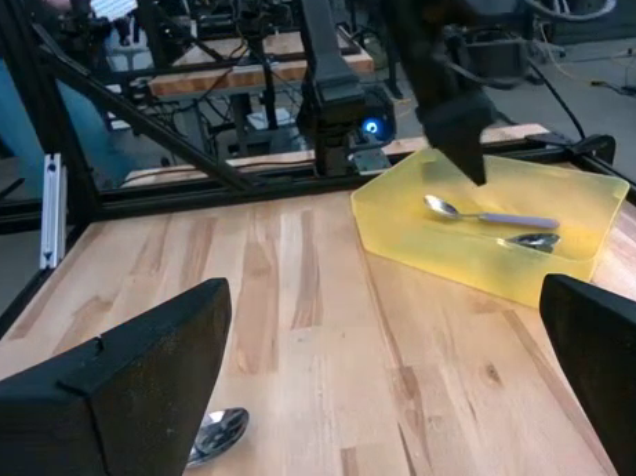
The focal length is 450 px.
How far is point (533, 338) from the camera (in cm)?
38.7
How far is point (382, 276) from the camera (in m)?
0.482
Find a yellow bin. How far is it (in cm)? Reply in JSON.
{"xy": [458, 249], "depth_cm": 43.6}
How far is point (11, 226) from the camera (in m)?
0.637
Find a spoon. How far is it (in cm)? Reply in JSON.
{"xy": [436, 204], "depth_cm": 57.0}
